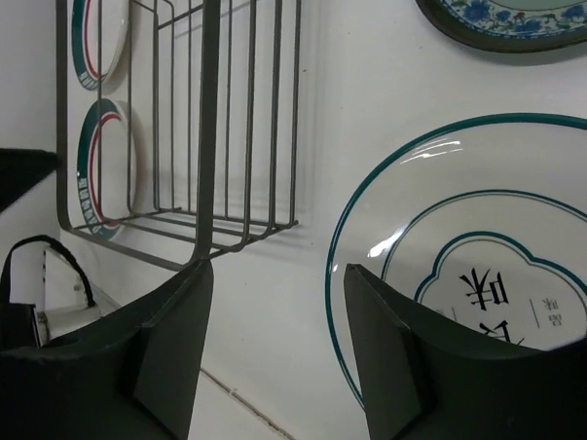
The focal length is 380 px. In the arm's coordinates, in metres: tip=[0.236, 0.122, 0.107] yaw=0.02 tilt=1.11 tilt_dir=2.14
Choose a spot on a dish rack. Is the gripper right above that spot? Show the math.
Dish rack: at (229, 204)
Spot straight below the gripper: (414, 254)
Error right in the image: about -0.180 m
Error up in the image: about 0.037 m
Image right, in the arm's axes = (cos(yaw), sin(yaw)) = (cos(0.02), sin(0.02)) = (1.000, 0.020)
Image up, in the arm's axes = (-sin(yaw), cos(yaw)) = (-0.020, 1.000)
Move = error right * image right + error up * image up = -0.180 * (1.000, 0.020) + 0.037 * (-0.020, 1.000) = (-0.181, 0.033) m
Goal = tip + move = (0.236, 0.122) + (-0.181, 0.033) = (0.055, 0.155) m
Distance to move = sqrt((-0.181)^2 + 0.033^2) = 0.184 m
Lined up (within 0.02 m)? 0.184 >= 0.02, so no
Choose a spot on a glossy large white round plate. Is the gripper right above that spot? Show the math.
Glossy large white round plate: at (468, 219)
Spot straight below the gripper: (414, 254)
Error right in the image: about 0.031 m
Error up in the image: about 0.021 m
Image right, in the arm's axes = (cos(yaw), sin(yaw)) = (cos(0.02), sin(0.02)) = (1.000, 0.020)
Image up, in the arm's axes = (-sin(yaw), cos(yaw)) = (-0.020, 1.000)
Move = error right * image right + error up * image up = 0.031 * (1.000, 0.020) + 0.021 * (-0.020, 1.000) = (0.031, 0.022) m
Goal = tip + move = (0.236, 0.122) + (0.031, 0.022) = (0.267, 0.144) m
Distance to move = sqrt(0.031^2 + 0.022^2) = 0.038 m
Lined up (within 0.02 m)? 0.038 >= 0.02, so no
